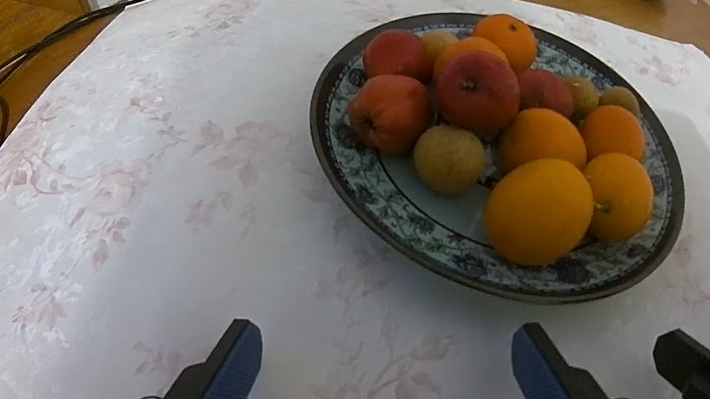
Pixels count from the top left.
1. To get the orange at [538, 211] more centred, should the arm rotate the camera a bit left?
no
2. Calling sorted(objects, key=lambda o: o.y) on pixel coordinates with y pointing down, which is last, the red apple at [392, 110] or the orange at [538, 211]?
the orange
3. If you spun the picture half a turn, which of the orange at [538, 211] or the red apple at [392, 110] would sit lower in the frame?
the red apple
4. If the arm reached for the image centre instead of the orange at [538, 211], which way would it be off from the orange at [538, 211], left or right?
left
